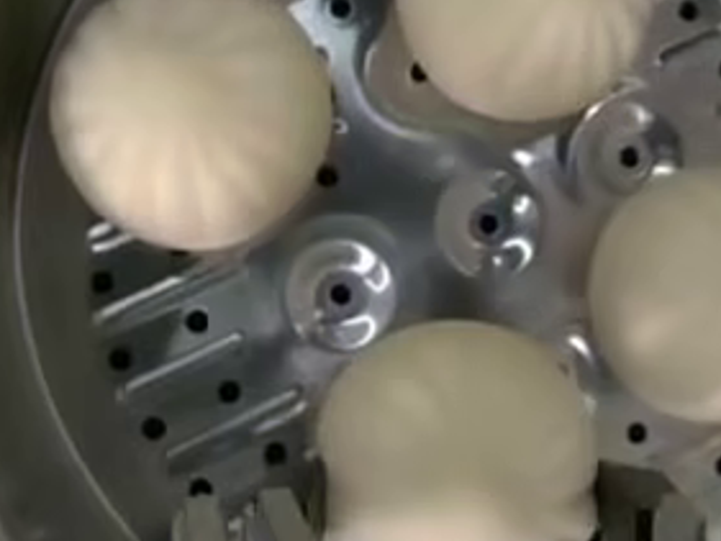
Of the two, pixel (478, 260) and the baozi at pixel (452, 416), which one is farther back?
pixel (478, 260)
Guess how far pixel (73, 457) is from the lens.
25.0 centimeters
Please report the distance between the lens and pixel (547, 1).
22.2 centimeters
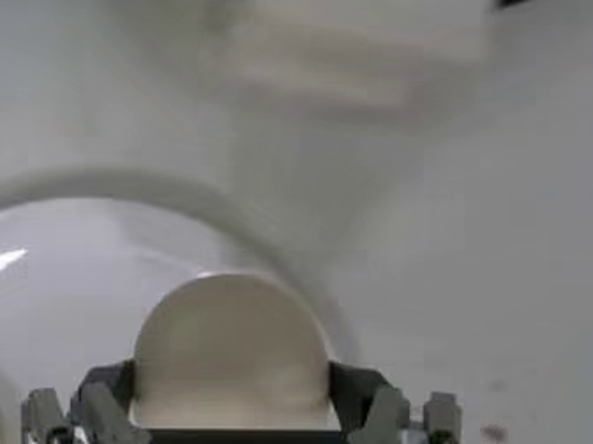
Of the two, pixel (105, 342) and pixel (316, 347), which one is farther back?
pixel (105, 342)
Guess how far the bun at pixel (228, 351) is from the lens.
22.0 centimeters
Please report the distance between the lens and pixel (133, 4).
37.5 centimeters
